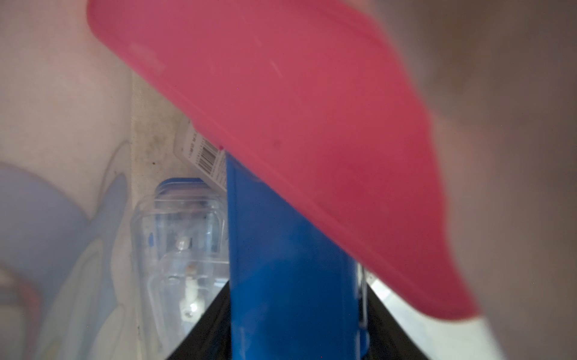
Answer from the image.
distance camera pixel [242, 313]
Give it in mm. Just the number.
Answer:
74
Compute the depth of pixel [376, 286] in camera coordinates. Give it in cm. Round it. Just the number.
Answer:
12
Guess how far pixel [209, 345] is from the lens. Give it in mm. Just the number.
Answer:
65
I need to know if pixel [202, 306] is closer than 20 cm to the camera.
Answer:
yep
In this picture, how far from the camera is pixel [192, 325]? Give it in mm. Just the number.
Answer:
137
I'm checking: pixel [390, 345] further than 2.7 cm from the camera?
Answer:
yep
